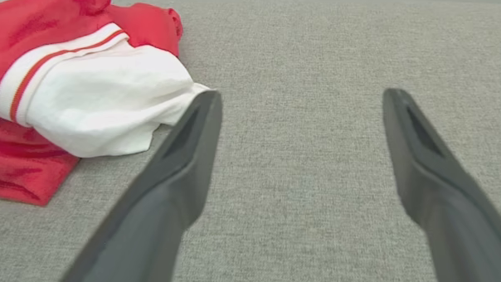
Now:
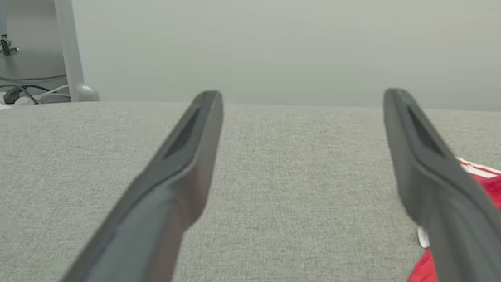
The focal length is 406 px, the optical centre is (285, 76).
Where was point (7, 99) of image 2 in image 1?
hidden
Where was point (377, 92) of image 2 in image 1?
out of view
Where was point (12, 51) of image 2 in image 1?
out of view
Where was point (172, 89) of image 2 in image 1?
out of view
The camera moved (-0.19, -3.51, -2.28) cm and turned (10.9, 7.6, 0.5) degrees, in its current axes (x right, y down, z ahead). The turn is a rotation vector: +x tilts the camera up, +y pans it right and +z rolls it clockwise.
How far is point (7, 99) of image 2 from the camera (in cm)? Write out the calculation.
Match in image 1: hidden, so can't triangulate
Depth ≈ 93.5 cm
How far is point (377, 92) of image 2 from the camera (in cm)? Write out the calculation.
Match in image 1: out of view, so can't triangulate
Depth ≈ 68.9 cm
